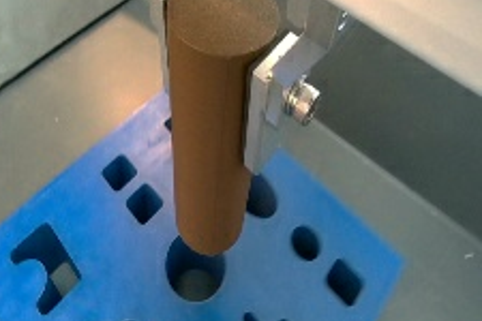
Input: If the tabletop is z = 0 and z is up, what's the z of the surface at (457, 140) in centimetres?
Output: Approximately 5.9 cm
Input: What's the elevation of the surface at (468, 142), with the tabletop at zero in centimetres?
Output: Approximately 6.2 cm
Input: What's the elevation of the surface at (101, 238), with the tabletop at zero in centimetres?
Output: Approximately 5.1 cm
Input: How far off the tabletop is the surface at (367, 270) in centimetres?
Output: Approximately 4.8 cm
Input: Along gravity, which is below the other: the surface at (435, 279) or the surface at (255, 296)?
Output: The surface at (435, 279)
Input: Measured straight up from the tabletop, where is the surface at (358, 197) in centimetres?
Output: Approximately 0.0 cm
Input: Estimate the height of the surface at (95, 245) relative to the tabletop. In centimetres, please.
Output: Approximately 5.1 cm
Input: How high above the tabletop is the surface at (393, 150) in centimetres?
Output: Approximately 2.2 cm
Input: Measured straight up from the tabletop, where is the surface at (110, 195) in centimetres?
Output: Approximately 5.2 cm
